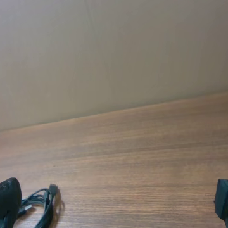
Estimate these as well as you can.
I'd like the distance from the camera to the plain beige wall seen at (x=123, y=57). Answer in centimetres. Roughly 60.0 centimetres
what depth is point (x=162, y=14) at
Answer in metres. Roughly 0.522 metres
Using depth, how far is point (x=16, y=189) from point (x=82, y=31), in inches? Roughly 22.5 inches
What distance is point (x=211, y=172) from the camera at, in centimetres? Roughly 32.6 centimetres
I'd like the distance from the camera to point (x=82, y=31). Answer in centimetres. Roughly 59.3 centimetres
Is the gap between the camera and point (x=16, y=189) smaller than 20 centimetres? Yes
